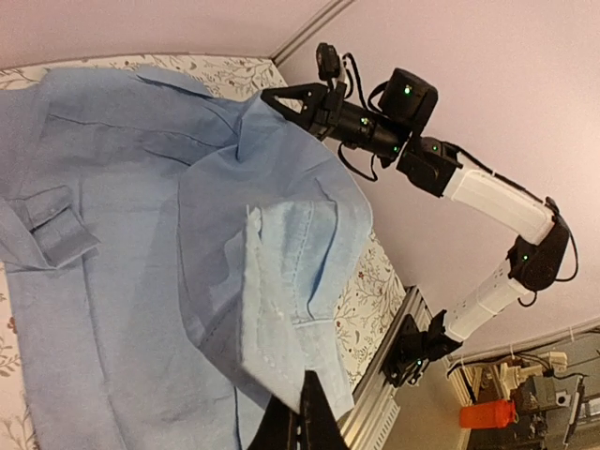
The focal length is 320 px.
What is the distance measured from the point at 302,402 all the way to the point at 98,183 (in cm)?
37.0

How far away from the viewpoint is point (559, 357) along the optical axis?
2.058 feet

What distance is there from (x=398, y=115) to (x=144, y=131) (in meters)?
0.35

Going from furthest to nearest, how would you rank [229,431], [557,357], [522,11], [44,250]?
[557,357] → [522,11] → [229,431] → [44,250]

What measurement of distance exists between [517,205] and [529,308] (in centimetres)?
49.6

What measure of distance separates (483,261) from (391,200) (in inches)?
11.10

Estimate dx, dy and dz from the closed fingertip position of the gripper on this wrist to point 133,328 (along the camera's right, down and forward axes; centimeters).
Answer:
(-18.3, 6.9, 21.9)

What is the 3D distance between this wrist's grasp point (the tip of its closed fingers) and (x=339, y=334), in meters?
0.48

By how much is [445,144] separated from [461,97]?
0.28 meters

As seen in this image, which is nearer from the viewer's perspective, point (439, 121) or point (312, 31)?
point (439, 121)

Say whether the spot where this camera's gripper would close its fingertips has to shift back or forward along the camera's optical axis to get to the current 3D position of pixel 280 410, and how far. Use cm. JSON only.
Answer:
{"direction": "back", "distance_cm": 2.5}

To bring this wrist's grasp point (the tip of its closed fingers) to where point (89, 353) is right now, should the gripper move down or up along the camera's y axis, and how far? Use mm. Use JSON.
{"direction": "down", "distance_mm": 87}

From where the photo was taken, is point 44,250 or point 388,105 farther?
point 388,105

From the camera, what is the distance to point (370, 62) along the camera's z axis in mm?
683

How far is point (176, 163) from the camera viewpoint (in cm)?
43.5

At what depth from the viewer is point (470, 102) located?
596 millimetres

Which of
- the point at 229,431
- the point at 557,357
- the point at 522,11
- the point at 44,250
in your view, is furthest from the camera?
the point at 557,357

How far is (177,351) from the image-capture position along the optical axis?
340mm

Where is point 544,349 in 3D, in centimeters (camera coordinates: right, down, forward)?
(67.9, 35.3, 64.8)

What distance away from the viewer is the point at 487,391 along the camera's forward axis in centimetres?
101.9

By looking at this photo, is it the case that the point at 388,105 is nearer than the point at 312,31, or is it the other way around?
the point at 388,105

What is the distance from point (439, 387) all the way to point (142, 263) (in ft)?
2.64

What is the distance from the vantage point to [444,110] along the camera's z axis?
63.3cm

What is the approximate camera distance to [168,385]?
31.3 cm

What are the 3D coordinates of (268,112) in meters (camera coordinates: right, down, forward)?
(-0.038, -0.143, 0.403)

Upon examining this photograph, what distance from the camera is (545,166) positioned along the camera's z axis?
0.55 meters

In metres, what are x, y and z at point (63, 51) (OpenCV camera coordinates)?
(-0.350, -0.254, 0.343)
